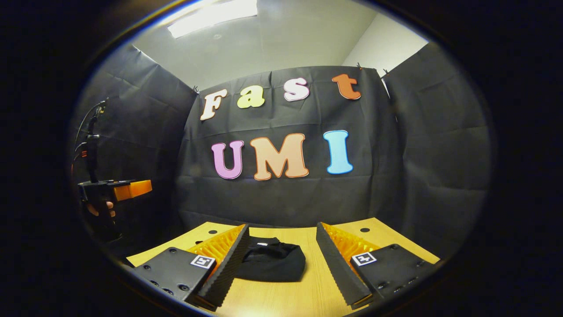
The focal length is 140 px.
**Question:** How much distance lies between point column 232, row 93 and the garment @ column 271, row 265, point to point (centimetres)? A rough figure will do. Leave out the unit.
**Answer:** 134

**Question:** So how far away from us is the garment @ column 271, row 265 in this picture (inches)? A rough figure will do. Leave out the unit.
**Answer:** 16

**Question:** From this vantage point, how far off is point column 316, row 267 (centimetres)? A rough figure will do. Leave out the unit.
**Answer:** 39

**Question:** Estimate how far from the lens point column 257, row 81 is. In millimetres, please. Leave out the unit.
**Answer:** 973

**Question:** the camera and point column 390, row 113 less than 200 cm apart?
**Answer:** yes

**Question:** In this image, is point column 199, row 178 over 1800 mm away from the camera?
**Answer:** no

